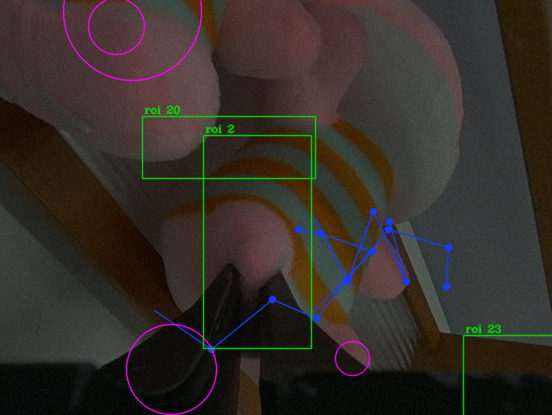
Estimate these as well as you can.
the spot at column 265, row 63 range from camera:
15.9 centimetres
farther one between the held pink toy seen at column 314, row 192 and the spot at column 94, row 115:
The held pink toy seen at column 314, row 192
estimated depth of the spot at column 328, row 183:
17.1 centimetres
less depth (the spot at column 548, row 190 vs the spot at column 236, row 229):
The spot at column 548, row 190
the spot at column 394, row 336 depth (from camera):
41.5 centimetres
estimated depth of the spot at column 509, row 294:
54.0 centimetres
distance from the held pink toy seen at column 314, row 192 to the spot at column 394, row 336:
28.6 centimetres
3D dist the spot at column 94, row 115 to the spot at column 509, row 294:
53.7 centimetres
